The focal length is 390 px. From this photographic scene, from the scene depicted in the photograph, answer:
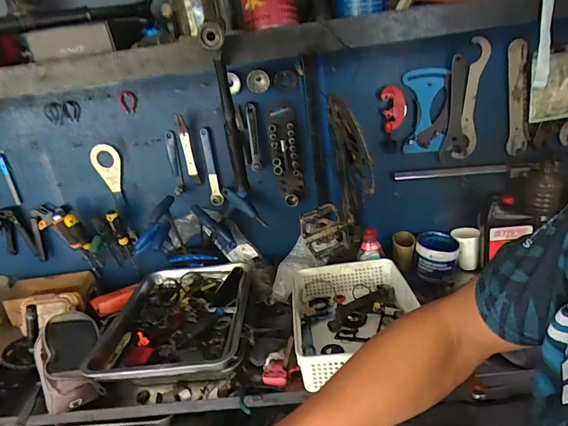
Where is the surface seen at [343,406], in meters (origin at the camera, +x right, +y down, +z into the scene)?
(0.054, 0.175, 0.358)

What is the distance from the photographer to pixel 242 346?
0.804 m

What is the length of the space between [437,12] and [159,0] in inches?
21.85

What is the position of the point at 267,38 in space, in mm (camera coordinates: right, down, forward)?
(-31, -315, 703)

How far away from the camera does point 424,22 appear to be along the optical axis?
675 mm

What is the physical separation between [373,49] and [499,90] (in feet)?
1.277

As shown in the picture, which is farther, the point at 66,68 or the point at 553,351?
the point at 66,68

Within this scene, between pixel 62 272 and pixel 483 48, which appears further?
pixel 62 272

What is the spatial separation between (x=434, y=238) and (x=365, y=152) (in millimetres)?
474

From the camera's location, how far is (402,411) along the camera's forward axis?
14.55 inches

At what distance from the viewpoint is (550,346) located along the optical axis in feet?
0.911

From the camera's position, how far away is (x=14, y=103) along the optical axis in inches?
36.69

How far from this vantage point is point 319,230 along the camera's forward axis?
0.777 meters

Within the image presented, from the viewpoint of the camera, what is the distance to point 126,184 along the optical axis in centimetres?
102.1

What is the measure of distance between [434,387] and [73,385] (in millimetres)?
635

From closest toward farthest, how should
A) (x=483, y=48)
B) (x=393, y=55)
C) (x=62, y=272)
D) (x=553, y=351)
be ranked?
(x=553, y=351) < (x=393, y=55) < (x=483, y=48) < (x=62, y=272)

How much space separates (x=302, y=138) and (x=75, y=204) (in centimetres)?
62.5

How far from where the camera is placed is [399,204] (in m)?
1.022

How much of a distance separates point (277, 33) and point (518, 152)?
664 millimetres

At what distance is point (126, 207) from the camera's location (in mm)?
1044

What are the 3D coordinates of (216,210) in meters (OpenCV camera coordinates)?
(-0.177, -0.007, 1.018)

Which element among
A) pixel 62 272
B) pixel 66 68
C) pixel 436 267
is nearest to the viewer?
pixel 66 68
